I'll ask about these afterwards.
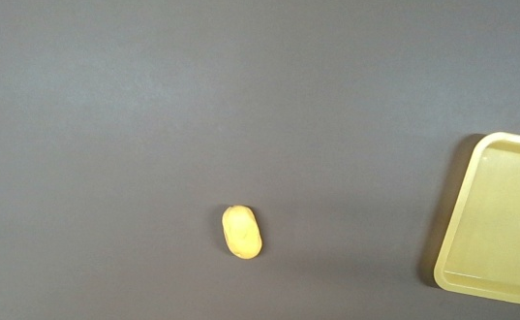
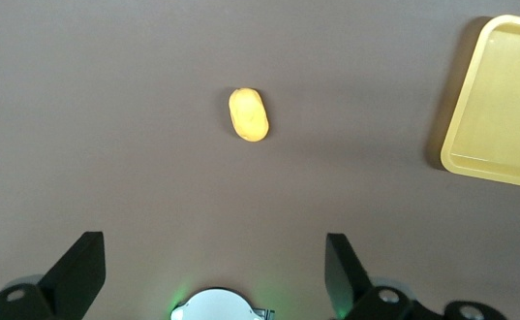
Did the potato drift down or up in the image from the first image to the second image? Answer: up
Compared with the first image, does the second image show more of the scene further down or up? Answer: down
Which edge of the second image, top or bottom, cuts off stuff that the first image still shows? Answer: top
